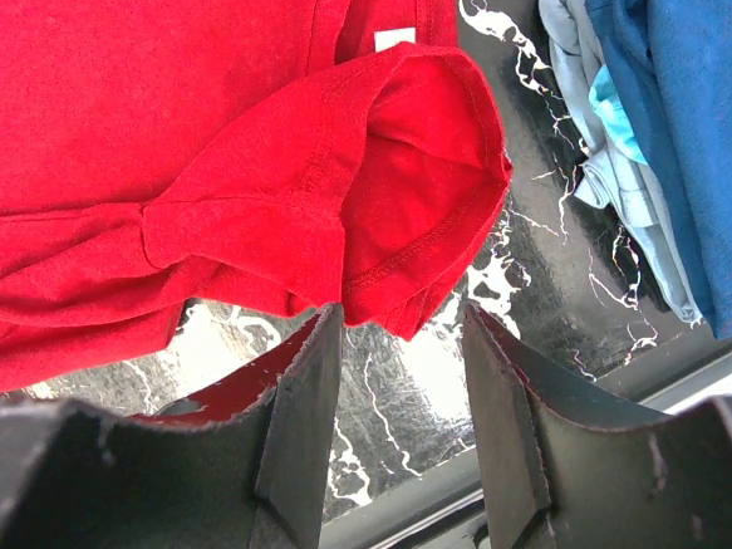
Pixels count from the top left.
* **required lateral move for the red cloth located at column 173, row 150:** left
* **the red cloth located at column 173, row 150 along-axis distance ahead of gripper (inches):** 5.3
